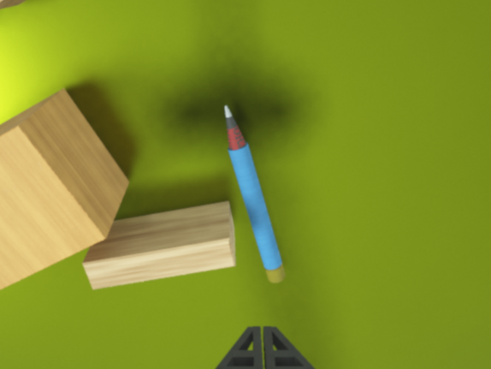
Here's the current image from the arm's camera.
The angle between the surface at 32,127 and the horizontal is 90 deg.
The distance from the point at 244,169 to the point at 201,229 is 3.4 cm.
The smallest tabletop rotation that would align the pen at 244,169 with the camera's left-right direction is 75 deg.
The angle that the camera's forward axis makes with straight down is 26 deg.
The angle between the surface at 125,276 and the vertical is 90 deg.
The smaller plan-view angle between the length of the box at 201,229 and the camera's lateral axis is 10 deg.
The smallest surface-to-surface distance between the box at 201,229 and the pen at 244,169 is 0.8 cm.
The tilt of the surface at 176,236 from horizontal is 90 deg.
